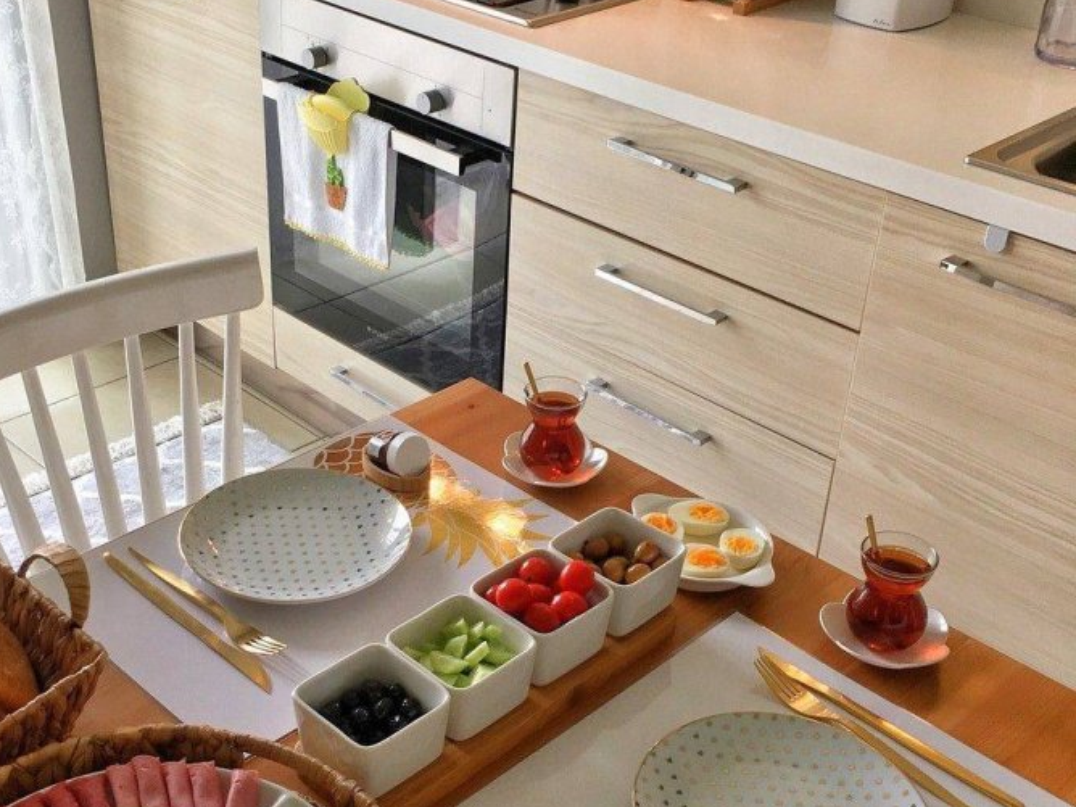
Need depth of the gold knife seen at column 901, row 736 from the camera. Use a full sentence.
The distance between the lens and the gold knife seen at column 901, row 736 is 155 cm.
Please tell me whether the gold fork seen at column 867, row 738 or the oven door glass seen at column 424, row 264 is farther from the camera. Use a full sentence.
Out of the gold fork seen at column 867, row 738 and the oven door glass seen at column 424, row 264, the one further from the camera is the oven door glass.
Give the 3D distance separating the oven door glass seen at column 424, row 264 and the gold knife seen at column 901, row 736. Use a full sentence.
distance from the oven door glass seen at column 424, row 264 to the gold knife seen at column 901, row 736 is roughly 135 cm
